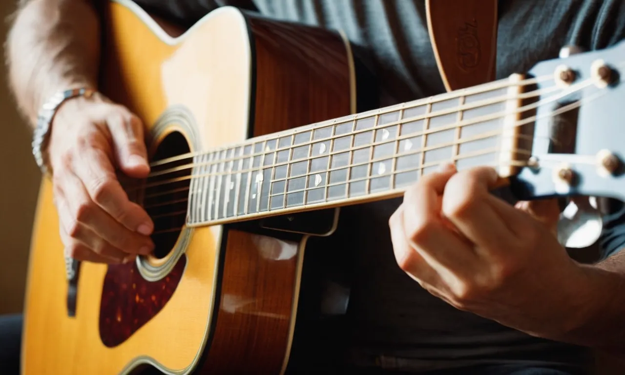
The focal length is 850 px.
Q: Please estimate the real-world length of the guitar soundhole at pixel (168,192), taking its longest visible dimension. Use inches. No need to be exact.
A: 4 inches
